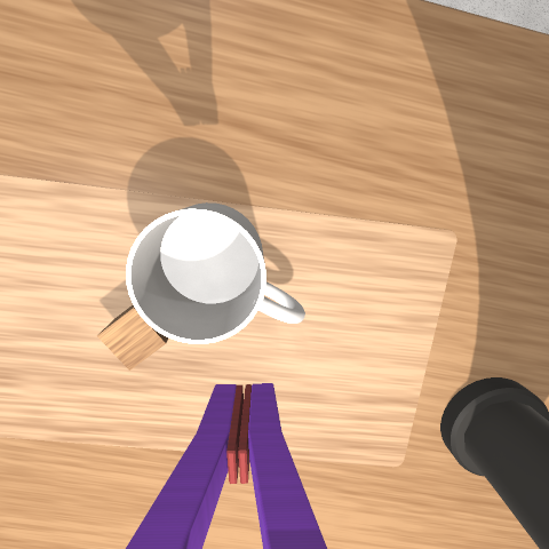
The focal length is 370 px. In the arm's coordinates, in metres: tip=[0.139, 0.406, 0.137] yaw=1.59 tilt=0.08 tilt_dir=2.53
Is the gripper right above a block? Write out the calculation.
Block: at (132, 337)
Spot straight below the gripper: (249, 272)
Error right in the image ~ -0.087 m
Error up in the image ~ -0.039 m
Image right, in the arm's axes = (cos(yaw), sin(yaw)) = (cos(1.59), sin(1.59)) = (-0.019, 1.000)
Image up, in the arm's axes = (-sin(yaw), cos(yaw)) = (-1.000, -0.019)
Move = error right * image right + error up * image up = -0.087 * (-0.019, 1.000) + (-0.039) * (-1.000, -0.019) = (0.041, -0.086) m
New position = tip + move = (0.139, 0.406) + (0.041, -0.086) = (0.180, 0.320) m
Distance to move = sqrt(0.041**2 + (-0.086)**2) = 0.095 m
Lined up (within 0.02 m)? 0.095 >= 0.02, so no
